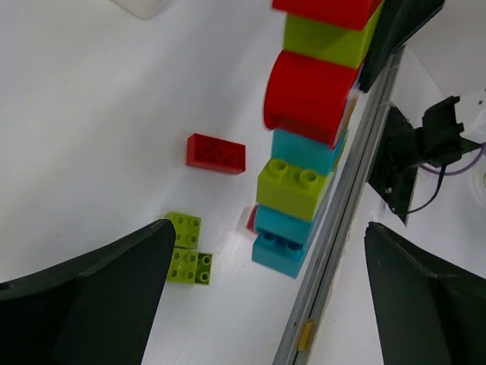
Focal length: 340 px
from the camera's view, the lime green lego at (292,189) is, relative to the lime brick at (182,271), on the right.
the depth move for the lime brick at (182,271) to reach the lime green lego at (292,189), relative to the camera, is closer
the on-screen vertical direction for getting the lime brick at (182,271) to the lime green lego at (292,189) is up
